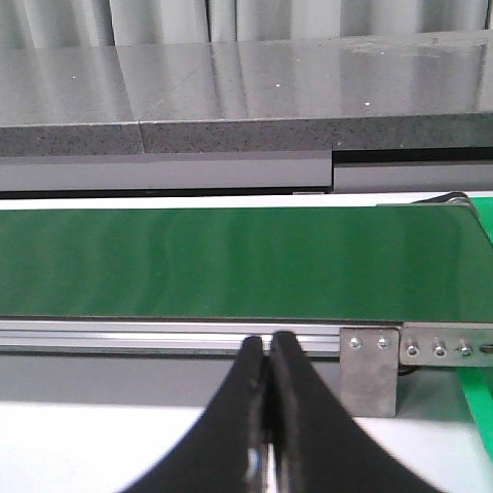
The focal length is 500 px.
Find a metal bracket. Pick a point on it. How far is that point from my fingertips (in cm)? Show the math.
Where the fingertips would meet: pixel (275, 372), depth ≈ 11.7 cm
Metal bracket: pixel (367, 348), depth ≈ 28.7 cm
Forward = object depth − fingertip depth = 28.7 − 11.7 = 17.0 cm
Right of the fingertips ≈ 5.4 cm
Down from the fingertips ≈ 3.3 cm
Total distance = √(forward² + right² + down²) = √(17.0² + 5.4² + 3.3²) = 18.1 cm
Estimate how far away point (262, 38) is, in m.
1.024
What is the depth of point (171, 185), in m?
0.616
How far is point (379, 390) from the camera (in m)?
0.302
